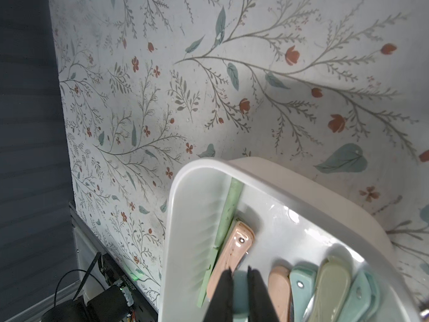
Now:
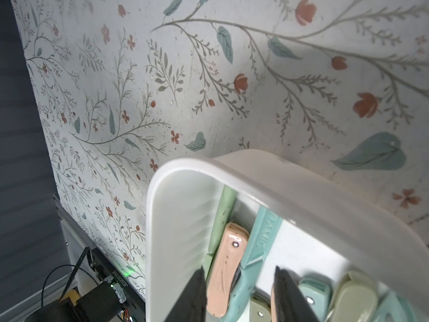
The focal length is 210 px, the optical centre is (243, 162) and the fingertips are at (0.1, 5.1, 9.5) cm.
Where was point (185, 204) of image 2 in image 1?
[198, 201]
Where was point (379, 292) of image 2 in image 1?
[353, 273]
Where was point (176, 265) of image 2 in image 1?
[187, 258]
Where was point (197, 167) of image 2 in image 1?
[214, 165]
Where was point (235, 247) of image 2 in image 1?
[241, 243]
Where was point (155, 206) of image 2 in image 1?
[176, 201]
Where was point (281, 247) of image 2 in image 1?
[277, 240]
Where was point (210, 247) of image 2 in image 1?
[216, 242]
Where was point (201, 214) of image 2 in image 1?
[210, 212]
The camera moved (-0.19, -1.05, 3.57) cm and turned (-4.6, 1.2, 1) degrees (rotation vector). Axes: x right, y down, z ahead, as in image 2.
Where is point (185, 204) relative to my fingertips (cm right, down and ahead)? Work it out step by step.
Match in image 1: (198, 201)
Lens distortion: small
With the camera's turn undone = (198, 201) rotated by (4.6, -1.2, -1) degrees = (194, 185)
Shift in y = 185 − 204 = -19 px
Pixels from centre = 185 − 162 = 23 px
Depth = (focal length × move down − pixels from centre × move ahead) ÷ shift = (210 × (-1.05) − 23 × 3.57) ÷ (-19) = (-220.5 − 82.11) ÷ (-19) = -302.61 ÷ (-19) = 15.9 cm
Right of the camera ≈ -4.4 cm
Down from the camera ≈ 3.0 cm
Offset = (right, down, depth) − fingertips = (-4.4, 3.0, 15.9) − (0.1, 5.1, 9.5) = (-4.5, -2.1, 6.4) cm
Would closing now pinch that exact spot? no
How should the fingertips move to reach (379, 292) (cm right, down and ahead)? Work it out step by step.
Match in image 1: (353, 273)
Lens distortion: small
With the camera's turn undone = (353, 273) rotated by (4.6, -1.2, -1) degrees = (345, 249)
Shift in y = 249 − 292 = -43 px
Pixels from centre = 249 − 162 = 87 px
Depth = (focal length × move down − pixels from centre × move ahead) ÷ shift = (210 × (-1.05) − 87 × 3.57) ÷ (-43) = (-220.5 − 310.59) ÷ (-43) = -531.09 ÷ (-43) = 12.4 cm
Right of the camera ≈ 8.2 cm
Down from the camera ≈ 7.3 cm
Offset = (right, down, depth) − fingertips = (8.2, 7.3, 12.4) − (0.1, 5.1, 9.5) = (8.1, 2.2, 2.9) cm
Would closing now pinch that exact spot? no
